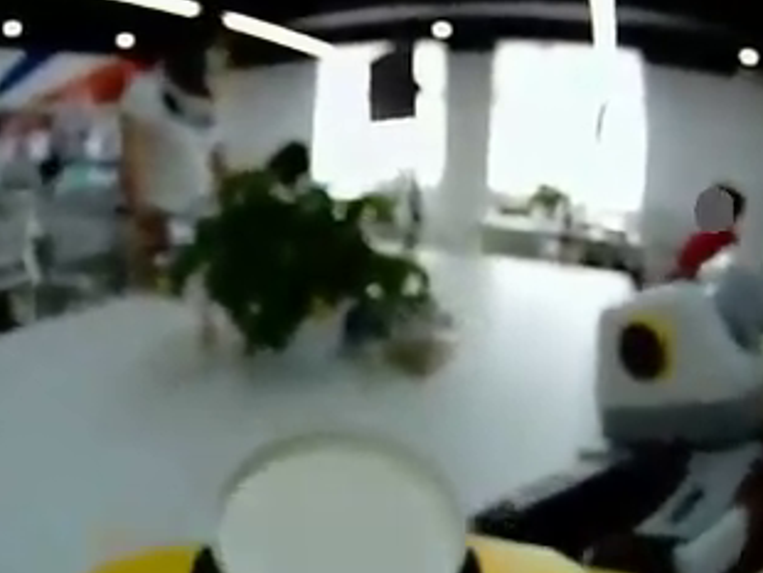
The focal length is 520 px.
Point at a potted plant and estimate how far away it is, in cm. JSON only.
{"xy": [281, 259], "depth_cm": 71.2}
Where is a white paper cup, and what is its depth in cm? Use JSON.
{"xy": [343, 532], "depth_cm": 9.7}
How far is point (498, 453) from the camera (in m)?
0.608
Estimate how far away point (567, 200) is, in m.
4.118
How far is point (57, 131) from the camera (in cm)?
443.7
